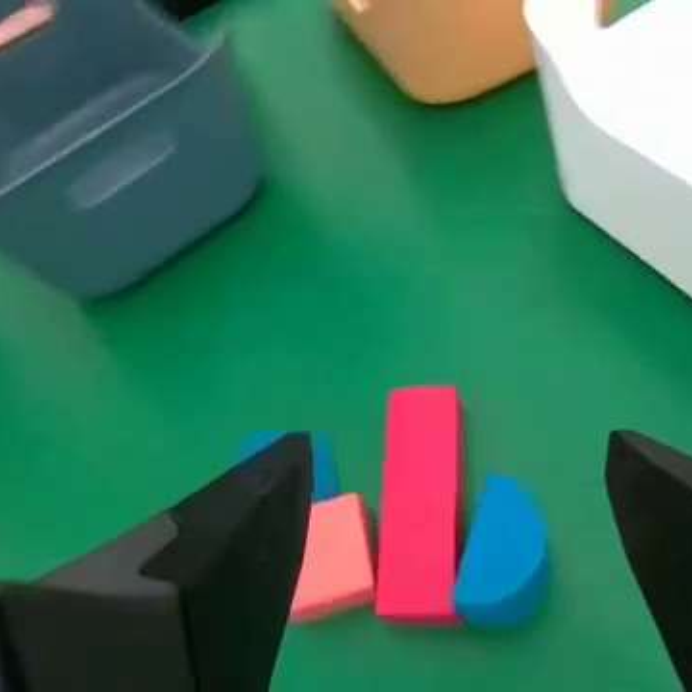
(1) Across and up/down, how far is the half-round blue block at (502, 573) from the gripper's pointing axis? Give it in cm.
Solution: 1.7 cm right, 5.5 cm down
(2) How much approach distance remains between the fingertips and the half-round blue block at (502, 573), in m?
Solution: 0.034 m
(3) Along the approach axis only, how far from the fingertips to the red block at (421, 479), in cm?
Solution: 7.3 cm
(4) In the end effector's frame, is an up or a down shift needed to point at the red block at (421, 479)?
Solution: Down
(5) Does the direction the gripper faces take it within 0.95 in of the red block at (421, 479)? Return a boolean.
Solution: False
